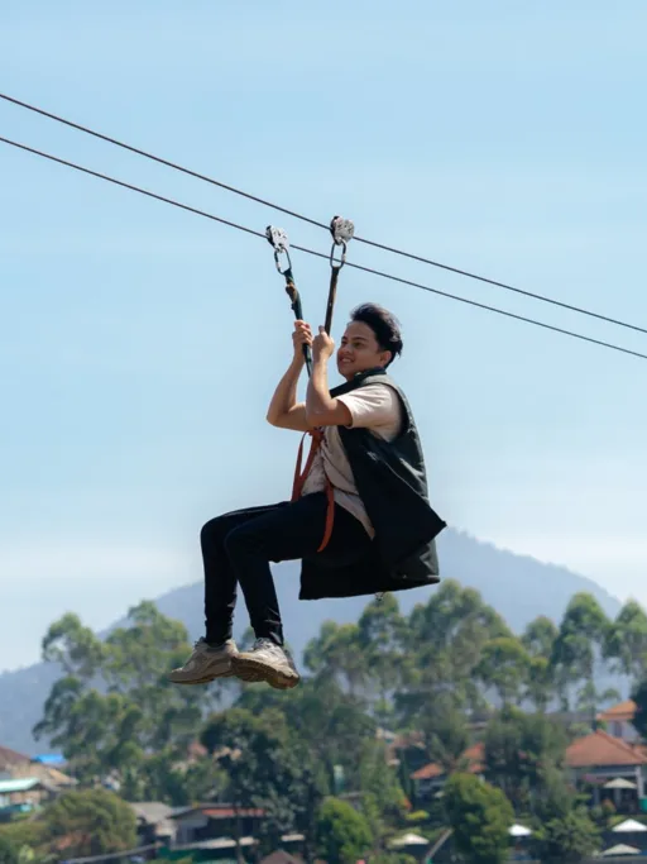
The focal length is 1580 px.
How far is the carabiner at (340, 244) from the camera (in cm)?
956.2
